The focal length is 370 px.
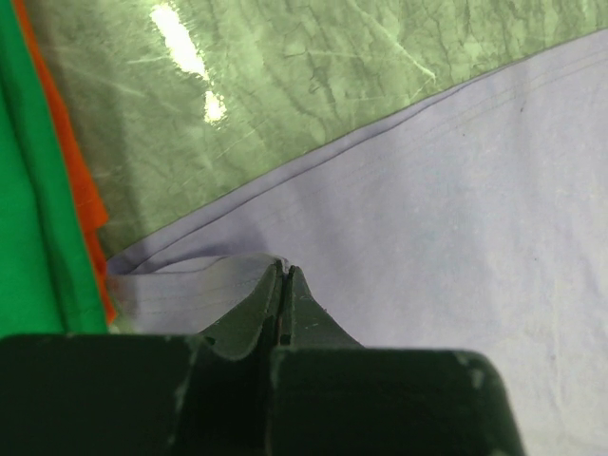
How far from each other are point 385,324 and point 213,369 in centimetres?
23.0

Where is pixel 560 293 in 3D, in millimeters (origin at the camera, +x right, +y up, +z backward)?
(215, -52, -308)

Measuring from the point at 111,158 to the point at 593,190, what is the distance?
329 mm

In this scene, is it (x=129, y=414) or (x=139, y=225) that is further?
(x=139, y=225)

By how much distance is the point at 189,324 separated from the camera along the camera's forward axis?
0.21 m

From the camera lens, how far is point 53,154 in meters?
0.13

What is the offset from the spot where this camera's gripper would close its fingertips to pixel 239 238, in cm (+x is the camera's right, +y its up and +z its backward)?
(-2.8, 1.3, -5.4)

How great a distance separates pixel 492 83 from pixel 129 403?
254mm

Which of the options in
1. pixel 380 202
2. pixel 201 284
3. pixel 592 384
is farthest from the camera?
pixel 592 384

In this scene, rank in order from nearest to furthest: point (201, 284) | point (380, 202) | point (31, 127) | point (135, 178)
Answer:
point (31, 127)
point (135, 178)
point (201, 284)
point (380, 202)

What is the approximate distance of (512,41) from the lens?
0.22m

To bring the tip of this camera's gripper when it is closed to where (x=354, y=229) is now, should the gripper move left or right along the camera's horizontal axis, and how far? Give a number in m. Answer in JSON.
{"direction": "right", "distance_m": 0.037}

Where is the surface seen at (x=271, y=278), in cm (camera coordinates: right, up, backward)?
(-1.1, -1.6, -12.6)

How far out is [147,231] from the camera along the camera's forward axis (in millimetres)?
188

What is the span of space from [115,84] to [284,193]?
9.5 centimetres

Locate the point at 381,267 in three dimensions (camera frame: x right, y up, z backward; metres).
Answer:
(0.051, -0.024, -0.241)

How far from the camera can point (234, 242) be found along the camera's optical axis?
20.3 cm

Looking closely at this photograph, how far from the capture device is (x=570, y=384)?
357mm

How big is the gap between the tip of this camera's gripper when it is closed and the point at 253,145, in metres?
0.08

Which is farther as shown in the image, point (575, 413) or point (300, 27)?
point (575, 413)

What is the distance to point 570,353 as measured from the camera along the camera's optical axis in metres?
0.34

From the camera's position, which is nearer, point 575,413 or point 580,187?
point 580,187

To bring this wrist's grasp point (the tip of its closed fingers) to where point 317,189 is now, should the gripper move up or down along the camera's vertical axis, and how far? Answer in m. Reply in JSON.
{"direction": "up", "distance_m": 0.041}

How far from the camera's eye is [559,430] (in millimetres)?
379

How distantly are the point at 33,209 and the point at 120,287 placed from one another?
75mm

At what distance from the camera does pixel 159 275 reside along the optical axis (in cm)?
19.2
